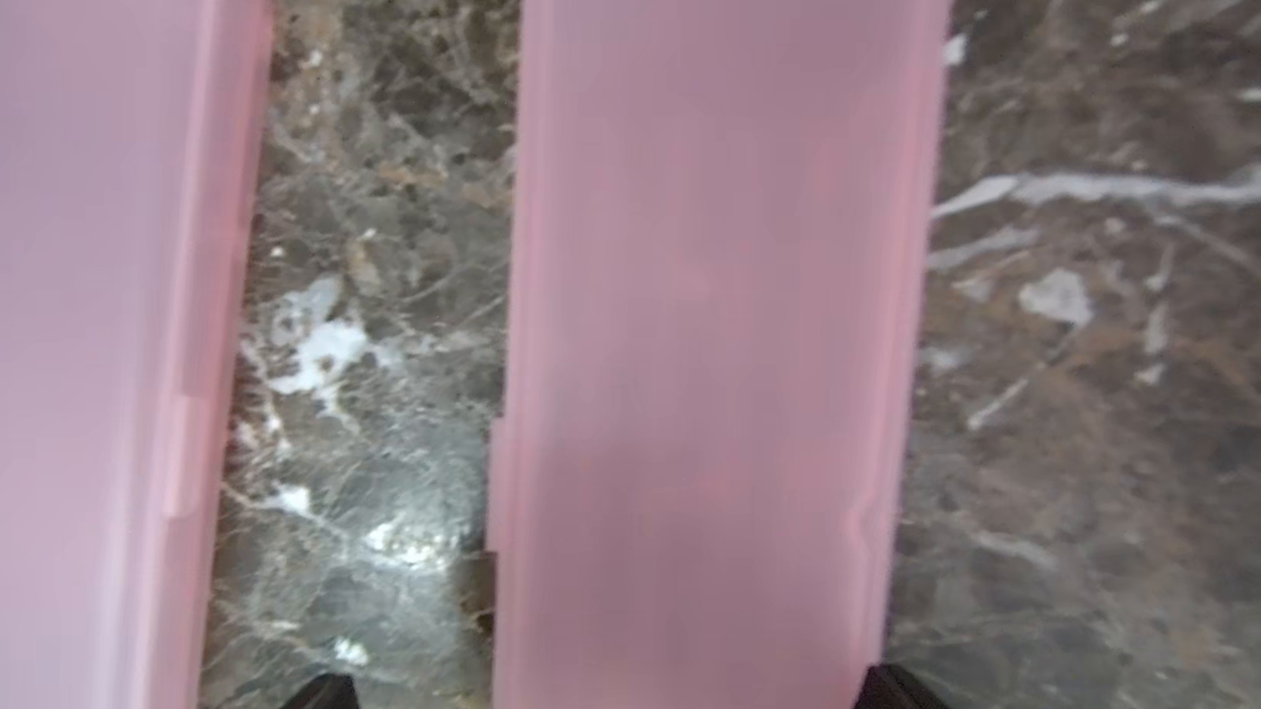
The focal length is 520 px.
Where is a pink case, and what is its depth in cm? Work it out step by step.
Location: (734, 74)
Edge pixels: (506, 392), (906, 419)
Span in pixels = sqrt((906 - 506)^2 + (419 - 392)^2) = 401 px
Physical span: about 8.7 cm
Depth = focal length * physical span / span in pixels = 520 * 8.7 / 401 = 11.3 cm
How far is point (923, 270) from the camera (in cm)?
10.7
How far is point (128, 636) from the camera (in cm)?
12.0
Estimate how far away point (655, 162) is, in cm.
11.0
